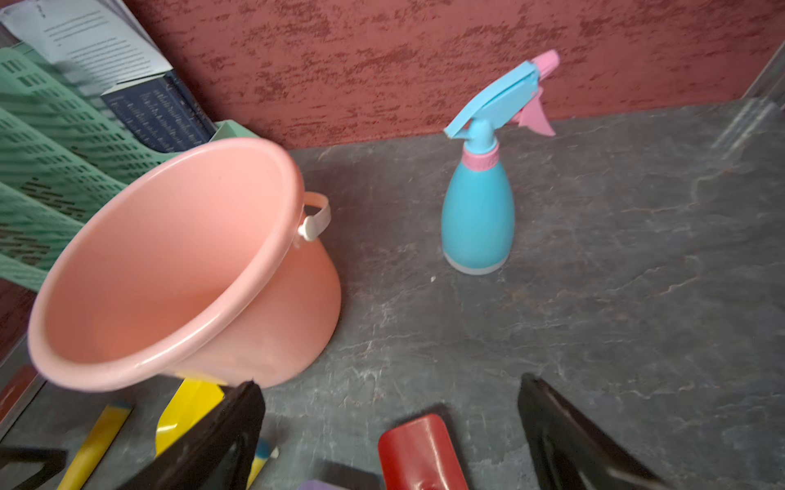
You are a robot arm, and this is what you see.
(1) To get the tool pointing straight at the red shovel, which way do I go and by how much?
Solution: 2.7cm right, then 18.3cm down
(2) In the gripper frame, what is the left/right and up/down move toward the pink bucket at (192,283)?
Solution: 22.1cm left, then 9.1cm down
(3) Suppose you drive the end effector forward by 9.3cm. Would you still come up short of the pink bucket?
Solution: Yes
